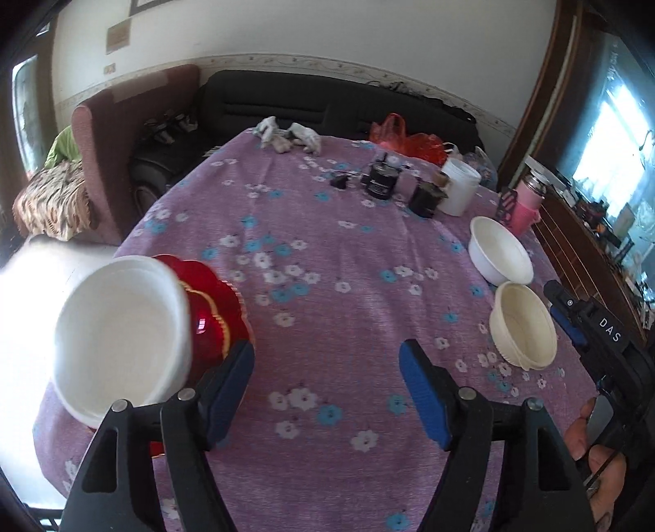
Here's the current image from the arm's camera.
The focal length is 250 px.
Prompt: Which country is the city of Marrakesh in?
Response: Morocco

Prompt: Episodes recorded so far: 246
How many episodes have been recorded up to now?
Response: So far, 246 episodes have been recorded.

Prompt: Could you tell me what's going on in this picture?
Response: Black gripper fingers with blue pads reach over a table with a purple floral cloth, holding bowls, red dishes, jars and a red plastic bag, with a dark sofa behind it.

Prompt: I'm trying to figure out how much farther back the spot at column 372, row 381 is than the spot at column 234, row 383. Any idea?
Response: It's 6.2in deeper.

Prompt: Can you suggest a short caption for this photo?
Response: Gripper over a flowery table

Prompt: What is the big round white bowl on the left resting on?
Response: It is resting on red dishes with scalloped, gold-coloured edges.

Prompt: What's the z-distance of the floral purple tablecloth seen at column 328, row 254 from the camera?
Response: Somewhere near 13.5in.

